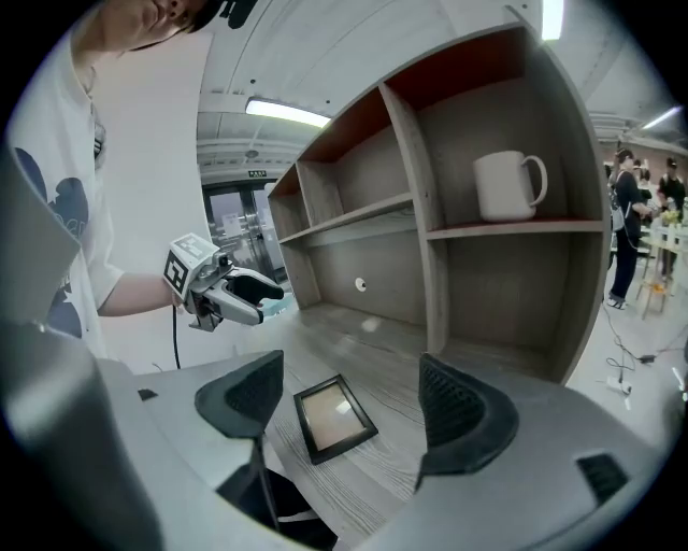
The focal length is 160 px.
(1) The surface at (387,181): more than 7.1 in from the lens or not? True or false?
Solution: True
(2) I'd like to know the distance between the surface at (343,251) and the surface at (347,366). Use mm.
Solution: Around 381 mm.
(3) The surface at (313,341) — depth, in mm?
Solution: The surface at (313,341) sits about 494 mm away.
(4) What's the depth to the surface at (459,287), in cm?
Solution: Somewhere near 32.9 cm.
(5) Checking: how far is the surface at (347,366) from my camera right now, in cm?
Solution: Its depth is about 36.1 cm.
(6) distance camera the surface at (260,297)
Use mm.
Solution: Somewhere near 287 mm.
